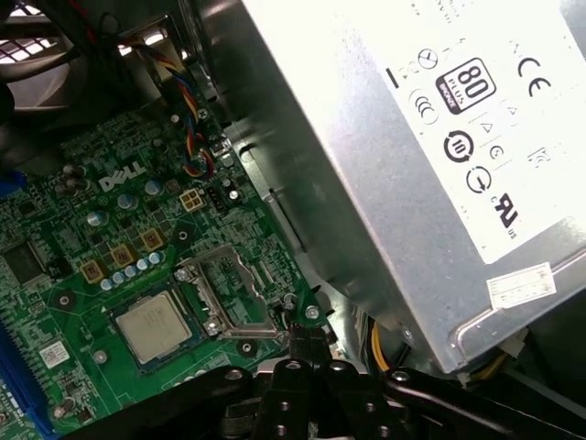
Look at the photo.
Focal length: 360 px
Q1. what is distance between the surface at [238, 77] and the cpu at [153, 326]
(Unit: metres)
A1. 0.14 metres.

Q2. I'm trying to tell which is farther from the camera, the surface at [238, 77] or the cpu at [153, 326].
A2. The cpu at [153, 326].

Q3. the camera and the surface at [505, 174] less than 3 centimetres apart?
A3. No.

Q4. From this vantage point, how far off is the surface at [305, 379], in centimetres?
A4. 10 centimetres.

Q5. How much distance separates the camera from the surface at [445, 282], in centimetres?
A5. 8 centimetres.

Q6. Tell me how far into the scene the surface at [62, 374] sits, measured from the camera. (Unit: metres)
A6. 0.20 metres.

